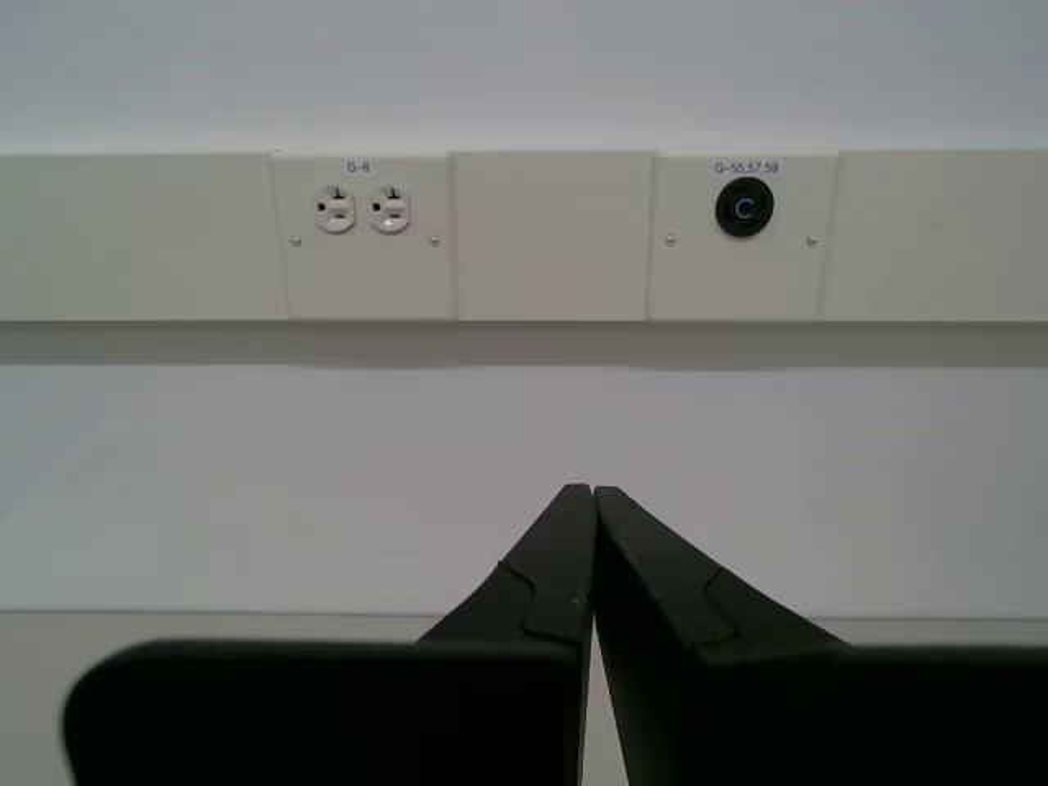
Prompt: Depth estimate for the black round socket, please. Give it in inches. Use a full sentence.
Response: The image puts the black round socket at a depth of 15.3 inches.

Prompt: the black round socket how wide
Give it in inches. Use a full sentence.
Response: For the black round socket, the width is 1.4 inches.

